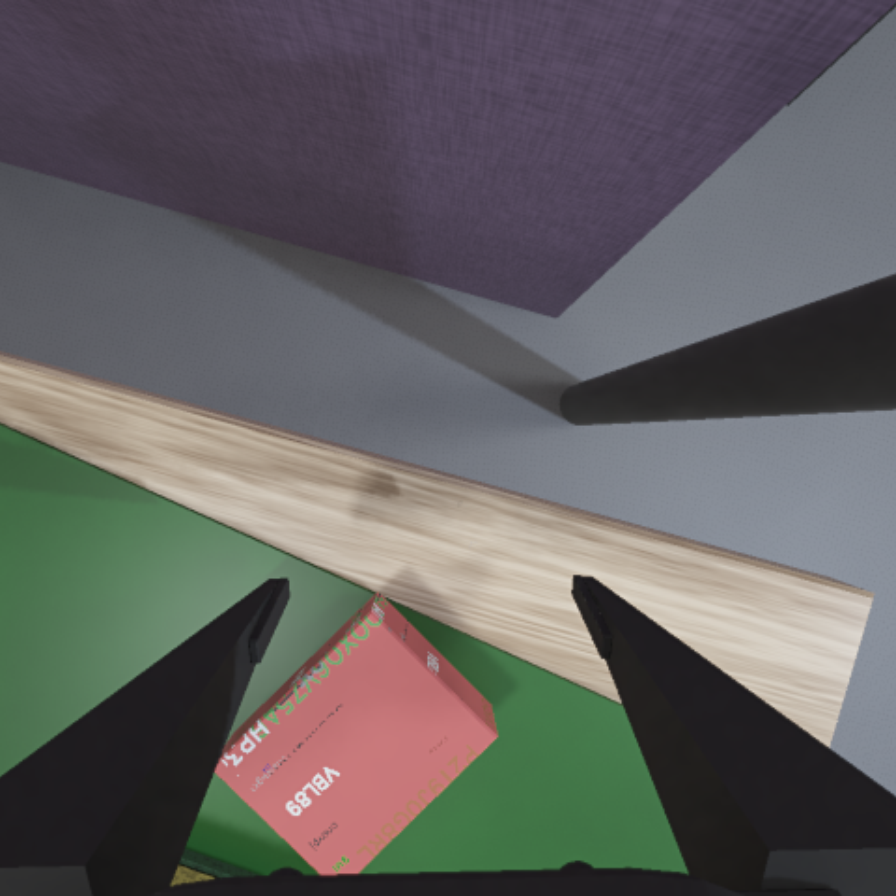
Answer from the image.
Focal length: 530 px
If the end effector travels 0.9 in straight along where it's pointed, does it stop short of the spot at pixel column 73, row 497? Yes
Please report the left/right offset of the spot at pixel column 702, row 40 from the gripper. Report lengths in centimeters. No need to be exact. 18 cm to the right
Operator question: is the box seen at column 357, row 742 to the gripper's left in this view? Yes
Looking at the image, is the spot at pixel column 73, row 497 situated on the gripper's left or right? Left
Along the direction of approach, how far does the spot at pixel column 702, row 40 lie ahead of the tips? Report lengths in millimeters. 280 mm
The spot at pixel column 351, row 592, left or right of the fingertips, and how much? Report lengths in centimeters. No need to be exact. 3 cm to the left
